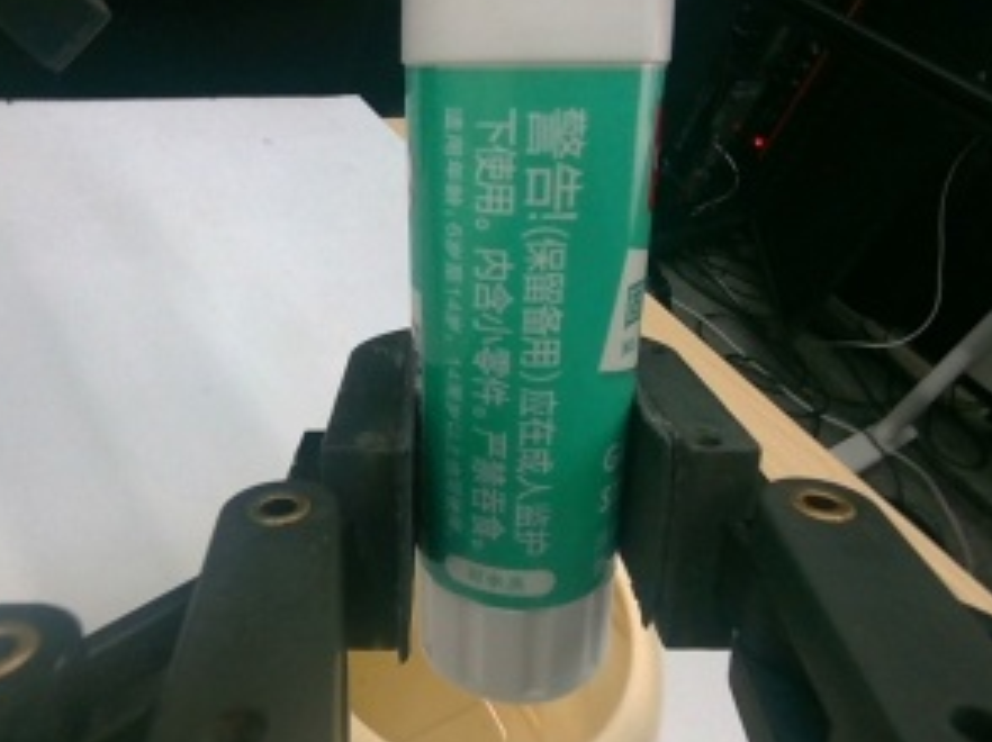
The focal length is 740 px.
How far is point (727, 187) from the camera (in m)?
1.847
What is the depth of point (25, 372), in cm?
28.9
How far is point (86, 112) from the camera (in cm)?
44.1
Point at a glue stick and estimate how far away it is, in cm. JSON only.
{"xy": [538, 21], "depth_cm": 6.5}
